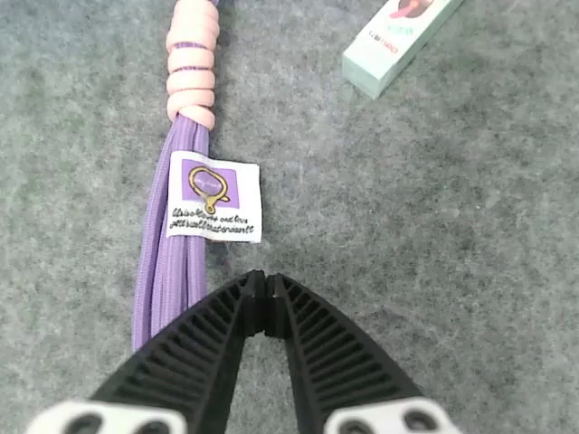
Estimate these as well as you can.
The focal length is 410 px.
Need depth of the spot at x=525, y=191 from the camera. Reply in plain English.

Depth: 14.5 centimeters.

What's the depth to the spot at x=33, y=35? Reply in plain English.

Its depth is about 15.4 centimeters.

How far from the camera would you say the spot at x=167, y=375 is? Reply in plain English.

The spot at x=167, y=375 sits about 8.4 centimeters away.

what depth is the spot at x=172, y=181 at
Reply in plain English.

Estimated at 13.0 centimeters.

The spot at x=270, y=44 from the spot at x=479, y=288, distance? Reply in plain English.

Estimated: 11.6 centimeters.

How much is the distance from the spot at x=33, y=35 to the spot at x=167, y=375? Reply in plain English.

Close to 14.4 centimeters.

